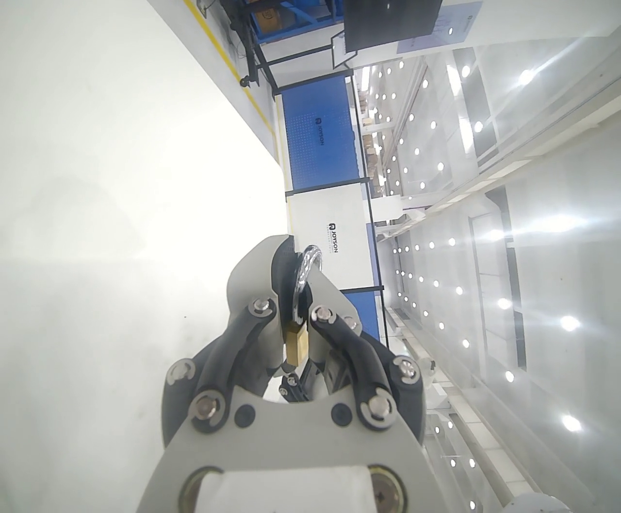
[request] Depth of the point at x=102, y=196 minus depth of the point at x=70, y=340 in cm? Tell me briefly.
[reply] Around 3.0 cm deeper.
[request] Is the point at x=117, y=262 at less than 8.6 cm from the camera? Answer yes or no.
[reply] no
[request] How far apart are the point at x=70, y=340 and the point at x=102, y=196 in real space, point to point in cm? Tell me briefly.
[reply] Estimated: 10.3 cm.
[request] What's the 3D distance the point at x=521, y=360 to the point at x=128, y=348 in cm? Tell me briefly.
[reply] Close to 500.8 cm.
[request] Which is further off, the point at x=79, y=462 or the point at x=148, y=254? Tell me briefly.
[reply] It's the point at x=148, y=254.
[request] In the actual world, the point at x=148, y=254 is how far from the point at x=117, y=262 in cm? Tell me briefly.
[reply] About 3.0 cm apart.
[request] Determine whether the point at x=128, y=348 or the point at x=521, y=360 is closer to the camera. Tell me briefly.
[reply] It looks like the point at x=128, y=348 is nearer.
